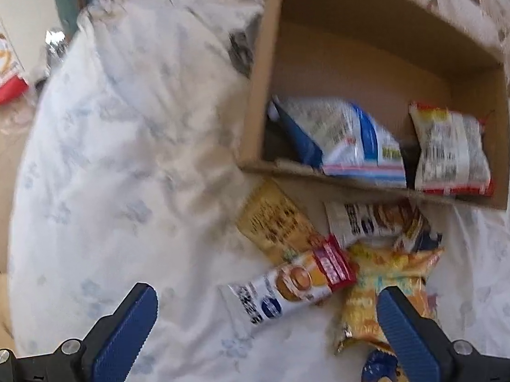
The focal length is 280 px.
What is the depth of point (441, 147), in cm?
25.9
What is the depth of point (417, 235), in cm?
25.0
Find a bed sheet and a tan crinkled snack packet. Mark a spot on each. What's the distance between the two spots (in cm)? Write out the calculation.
Bed sheet: pixel (132, 189), depth ≈ 22.6 cm
Tan crinkled snack packet: pixel (270, 220), depth ≈ 22.6 cm
Gap in the image plane ≈ 12.2 cm
Depth gap = 22.6 - 22.6 = 0.0 cm
Straight-line distance = sqrt(gap in the image plane^2 + depth gap^2) = sqrt(12.2^2 + 0.0^2) = 12.2 cm
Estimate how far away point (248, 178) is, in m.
0.255
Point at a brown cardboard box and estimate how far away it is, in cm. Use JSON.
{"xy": [334, 33], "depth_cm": 27.3}
